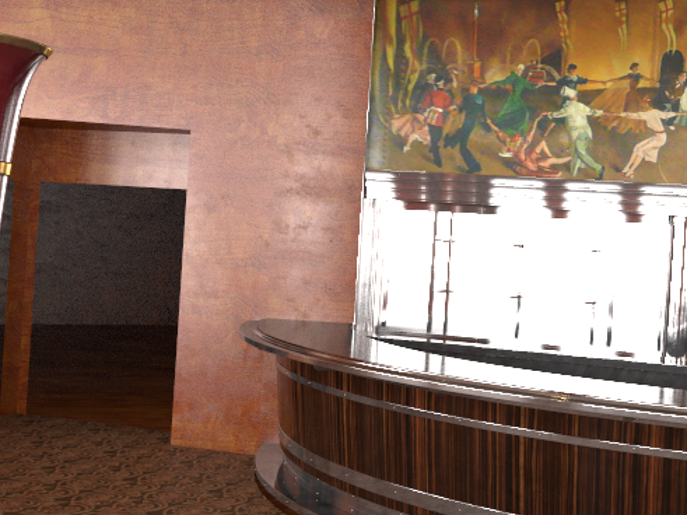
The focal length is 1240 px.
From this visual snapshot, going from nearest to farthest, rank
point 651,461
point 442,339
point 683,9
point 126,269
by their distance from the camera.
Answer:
point 651,461
point 683,9
point 442,339
point 126,269

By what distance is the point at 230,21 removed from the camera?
963cm

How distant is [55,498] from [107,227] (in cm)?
1326

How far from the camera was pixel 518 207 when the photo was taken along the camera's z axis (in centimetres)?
922

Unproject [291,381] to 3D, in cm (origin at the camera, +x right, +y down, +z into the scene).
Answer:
(-33, 79, 802)

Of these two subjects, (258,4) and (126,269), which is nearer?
(258,4)

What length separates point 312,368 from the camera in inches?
299

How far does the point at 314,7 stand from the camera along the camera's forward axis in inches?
371

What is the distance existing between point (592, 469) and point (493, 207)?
11.9 ft

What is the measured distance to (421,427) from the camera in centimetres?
664

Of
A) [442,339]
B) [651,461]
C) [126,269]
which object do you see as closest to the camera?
[651,461]

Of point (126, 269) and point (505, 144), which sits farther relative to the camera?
point (126, 269)

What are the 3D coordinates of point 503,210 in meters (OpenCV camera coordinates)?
(1.20, -0.35, 9.27)

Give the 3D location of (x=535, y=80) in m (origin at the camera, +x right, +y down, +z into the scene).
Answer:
(1.40, -1.29, 8.98)

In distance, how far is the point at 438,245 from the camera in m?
9.49

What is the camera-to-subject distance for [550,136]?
352 inches

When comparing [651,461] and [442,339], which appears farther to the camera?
[442,339]

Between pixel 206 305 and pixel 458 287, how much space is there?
76.8 inches

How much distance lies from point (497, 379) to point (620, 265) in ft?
9.97

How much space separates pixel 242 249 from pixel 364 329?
112 centimetres

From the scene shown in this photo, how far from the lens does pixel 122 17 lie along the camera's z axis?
9689mm

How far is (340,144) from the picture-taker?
9.45 m

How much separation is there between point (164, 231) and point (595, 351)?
520 inches
